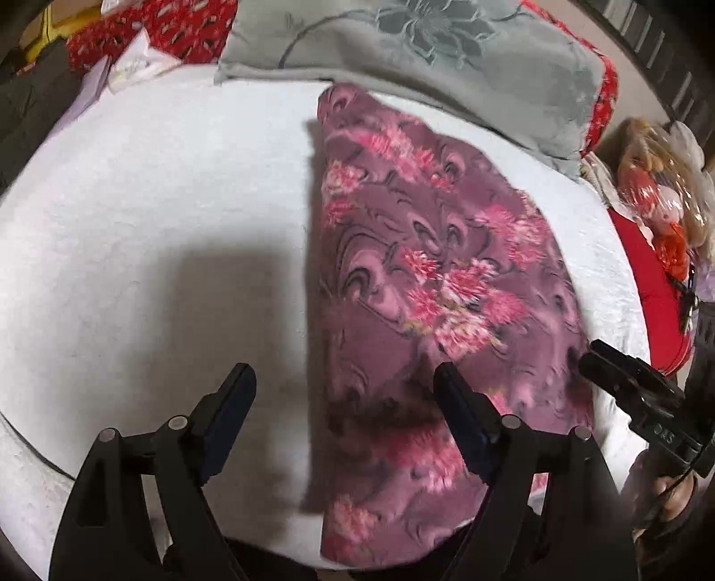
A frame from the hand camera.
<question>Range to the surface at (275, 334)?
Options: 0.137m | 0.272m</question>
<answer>0.137m</answer>
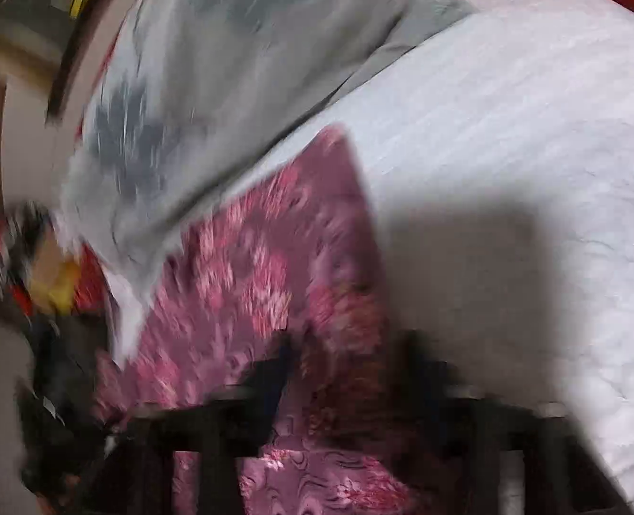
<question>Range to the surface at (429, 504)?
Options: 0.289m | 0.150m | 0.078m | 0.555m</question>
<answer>0.078m</answer>
